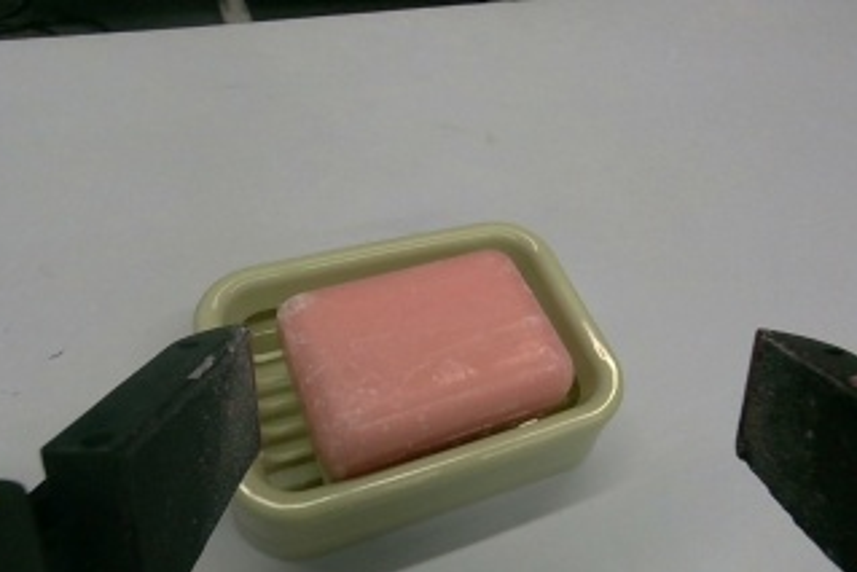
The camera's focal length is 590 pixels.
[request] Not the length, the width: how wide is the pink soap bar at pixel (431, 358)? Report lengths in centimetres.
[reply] The pink soap bar at pixel (431, 358) is approximately 7 cm in width.
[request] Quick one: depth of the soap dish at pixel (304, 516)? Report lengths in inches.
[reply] From where the picture was taken, the soap dish at pixel (304, 516) is about 6 in away.
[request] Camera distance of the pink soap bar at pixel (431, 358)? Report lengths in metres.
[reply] The pink soap bar at pixel (431, 358) sits 0.16 m from the camera.
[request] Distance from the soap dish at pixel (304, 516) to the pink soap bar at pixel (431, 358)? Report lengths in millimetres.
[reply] In the real scene, the pink soap bar at pixel (431, 358) and the soap dish at pixel (304, 516) are separated by 52 mm, point to point.
